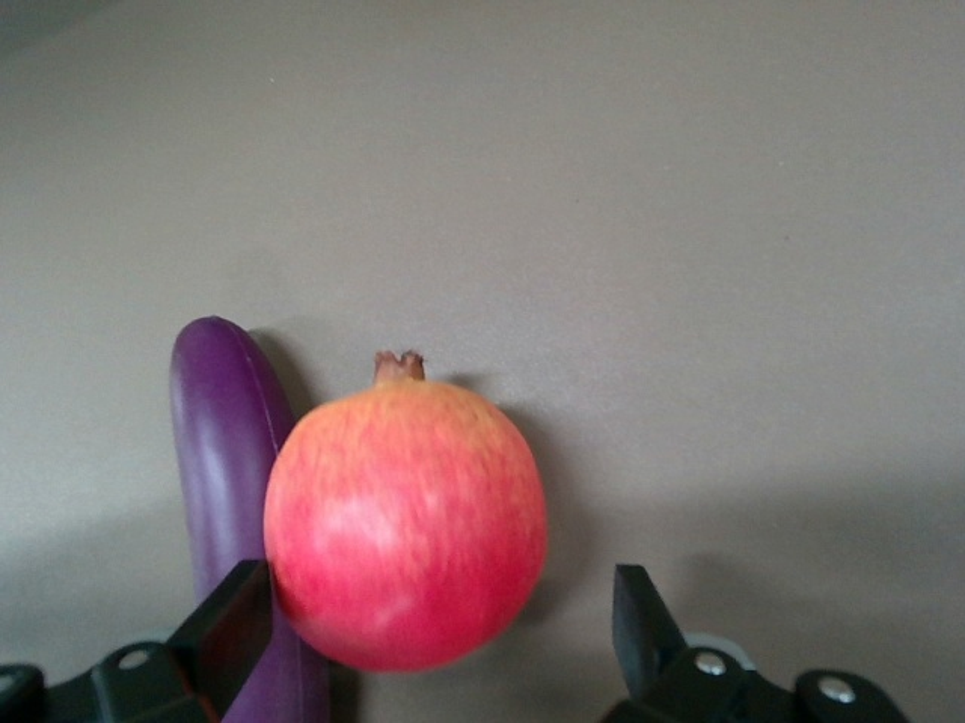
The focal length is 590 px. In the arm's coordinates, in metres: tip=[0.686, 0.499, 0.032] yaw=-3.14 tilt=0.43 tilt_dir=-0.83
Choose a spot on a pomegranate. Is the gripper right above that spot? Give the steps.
Pomegranate: at (407, 508)
Where the gripper would land: (447, 576)
Gap right in the picture: about 0.003 m
Gap up in the picture: about 0.020 m
Picture right, in the arm's axes = (cos(yaw), sin(yaw)) = (cos(-3.14), sin(-3.14)) = (-1.000, -0.002)
Picture up, in the arm's axes = (-sin(yaw), cos(yaw)) = (0.002, -1.000)
Move = gap right * picture right + gap up * picture up = 0.003 * (-1.000, -0.002) + 0.020 * (0.002, -1.000) = (-0.003, -0.020) m
Target = tip + move = (0.686, 0.499) + (-0.003, -0.020) = (0.683, 0.479) m
Distance to move = sqrt((-0.003)^2 + (-0.020)^2) = 0.02022 m
Lined up (within 0.02 m)? 0.02022 >= 0.02, so no
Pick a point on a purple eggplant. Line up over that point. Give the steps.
Purple eggplant: at (232, 414)
Where the gripper would land: (447, 576)
Gap right in the picture: about -0.075 m
Gap up in the picture: about 0.048 m
Picture right, in the arm's axes = (cos(yaw), sin(yaw)) = (cos(-3.14), sin(-3.14)) = (-1.000, -0.002)
Picture up, in the arm's axes = (-sin(yaw), cos(yaw)) = (0.002, -1.000)
Move = gap right * picture right + gap up * picture up = -0.075 * (-1.000, -0.002) + 0.048 * (0.002, -1.000) = (0.075, -0.048) m
Target = tip + move = (0.686, 0.499) + (0.075, -0.048) = (0.761, 0.451) m
Distance to move = sqrt(0.075^2 + (-0.048)^2) = 0.089 m
Already lined up (within 0.02 m)? 0.089 >= 0.02, so no
